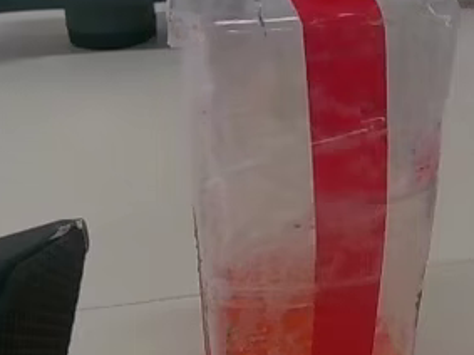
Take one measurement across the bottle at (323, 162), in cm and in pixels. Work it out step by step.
Physical span ~ 4.0 cm
Endpoints: (193, 167), (438, 158)
Span in pixels = sqrt((438 - 193)**2 + (167 - 158)**2) = 245 px
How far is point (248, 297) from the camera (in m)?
0.117
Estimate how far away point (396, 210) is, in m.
0.112
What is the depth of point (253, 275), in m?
0.114
